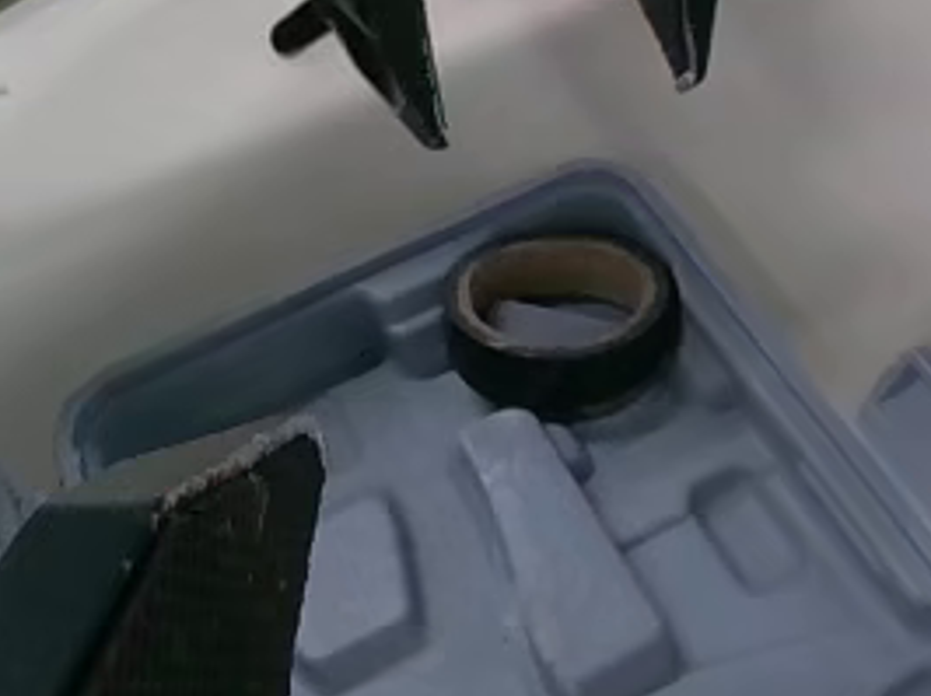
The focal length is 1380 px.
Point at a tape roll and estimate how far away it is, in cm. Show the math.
Location: (554, 379)
Edges: (446, 327), (680, 327)
Apparent span = 680 − 446 = 234 px
True span ≈ 4.3 cm
Distance = focal length × true span ÷ apparent span = 1380 × 4.3 ÷ 234 = 25.4 cm
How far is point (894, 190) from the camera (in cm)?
29.1
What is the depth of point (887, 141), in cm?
29.9
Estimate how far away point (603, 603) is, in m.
0.22
